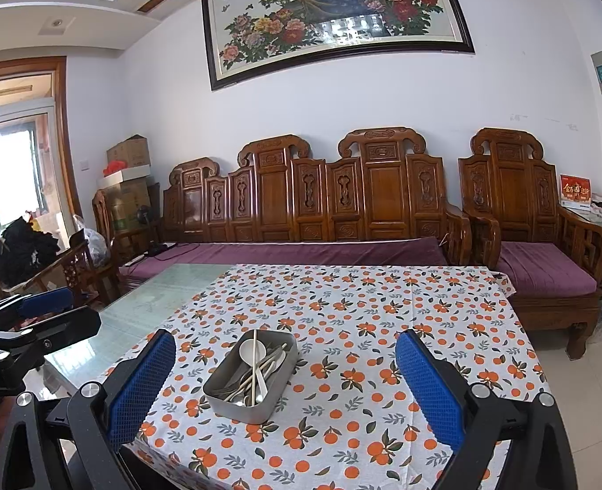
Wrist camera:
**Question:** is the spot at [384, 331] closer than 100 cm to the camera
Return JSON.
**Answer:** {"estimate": true}

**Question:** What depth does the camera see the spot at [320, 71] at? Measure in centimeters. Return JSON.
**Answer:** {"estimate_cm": 147.7}

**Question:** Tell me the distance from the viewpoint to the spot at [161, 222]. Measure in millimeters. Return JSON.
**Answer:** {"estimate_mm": 2140}

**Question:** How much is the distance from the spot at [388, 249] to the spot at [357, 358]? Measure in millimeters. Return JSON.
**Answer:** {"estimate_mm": 933}

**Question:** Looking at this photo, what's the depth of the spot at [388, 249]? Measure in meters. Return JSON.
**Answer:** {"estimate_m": 1.371}

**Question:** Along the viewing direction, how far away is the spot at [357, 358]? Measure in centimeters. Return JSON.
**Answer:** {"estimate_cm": 52.6}

